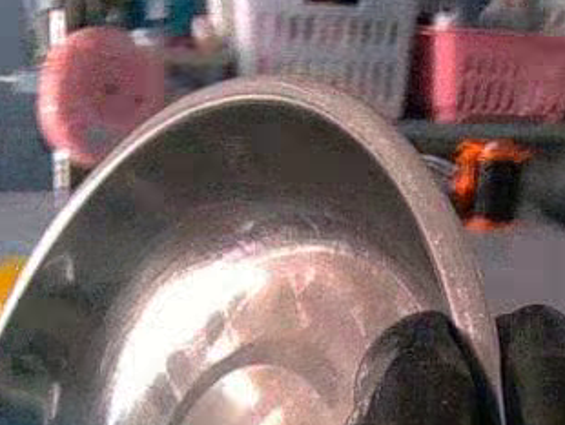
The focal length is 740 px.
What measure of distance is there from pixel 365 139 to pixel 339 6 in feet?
2.843

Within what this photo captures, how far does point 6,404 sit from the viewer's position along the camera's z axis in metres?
0.193

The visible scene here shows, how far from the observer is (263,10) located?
93.0 cm

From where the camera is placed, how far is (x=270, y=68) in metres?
0.953

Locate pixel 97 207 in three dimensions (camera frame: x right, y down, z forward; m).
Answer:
(-0.043, -0.001, 0.185)

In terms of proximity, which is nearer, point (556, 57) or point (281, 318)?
point (281, 318)

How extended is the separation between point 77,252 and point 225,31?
2.802 feet

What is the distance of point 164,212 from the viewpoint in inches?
7.18

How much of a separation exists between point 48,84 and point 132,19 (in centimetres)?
27.0

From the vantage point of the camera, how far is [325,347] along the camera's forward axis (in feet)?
0.493

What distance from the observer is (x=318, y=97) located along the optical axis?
0.128 meters

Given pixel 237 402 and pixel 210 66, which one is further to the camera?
pixel 210 66

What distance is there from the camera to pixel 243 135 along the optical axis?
0.154 metres

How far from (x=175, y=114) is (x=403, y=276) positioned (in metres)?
0.060

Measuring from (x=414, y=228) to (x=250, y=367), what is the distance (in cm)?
7.4

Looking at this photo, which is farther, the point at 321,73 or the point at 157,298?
the point at 321,73

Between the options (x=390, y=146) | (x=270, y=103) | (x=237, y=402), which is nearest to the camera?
(x=390, y=146)

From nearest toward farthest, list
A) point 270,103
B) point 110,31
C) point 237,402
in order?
point 270,103, point 237,402, point 110,31

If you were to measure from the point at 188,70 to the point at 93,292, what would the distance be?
795mm

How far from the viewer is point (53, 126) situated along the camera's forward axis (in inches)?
34.35

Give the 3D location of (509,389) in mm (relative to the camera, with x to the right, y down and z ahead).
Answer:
(24, 18, 74)

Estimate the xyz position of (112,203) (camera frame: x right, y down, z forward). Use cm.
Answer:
(-3.9, -0.2, 18.4)

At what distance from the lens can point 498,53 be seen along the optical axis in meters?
0.998
